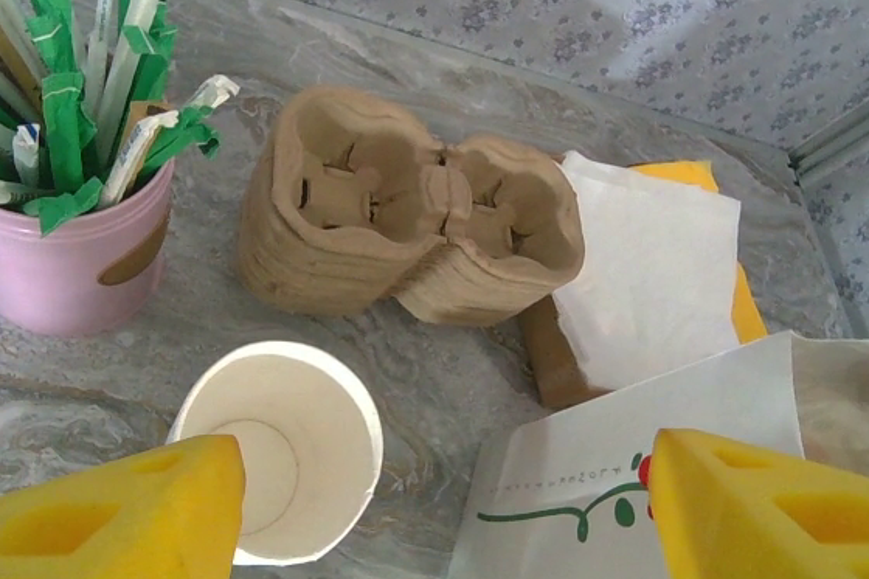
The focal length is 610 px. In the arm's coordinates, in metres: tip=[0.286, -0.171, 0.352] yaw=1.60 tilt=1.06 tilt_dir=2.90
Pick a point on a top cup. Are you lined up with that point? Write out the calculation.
Top cup: at (276, 469)
Where the gripper would land if lowered straight down: (200, 567)
Error right in the picture ≈ 0.027 m
Error up in the picture ≈ 0.048 m
Picture right, in the arm's axes = (cos(yaw), sin(yaw)) = (cos(1.60), sin(1.60)) = (-0.029, 1.000)
Picture up, in the arm's axes = (-sin(yaw), cos(yaw)) = (-1.000, -0.029)
Move = error right · picture right + error up · picture up = 0.027 · (-0.029, 1.000) + 0.048 · (-1.000, -0.029) = (-0.049, 0.026) m
New position = tip + move = (0.286, -0.171) + (-0.049, 0.026) = (0.237, -0.145) m
Distance to move = √((-0.049)² + 0.026²) = 0.055 m
Lined up (within 0.02 m)? 0.055 ≥ 0.02, so no
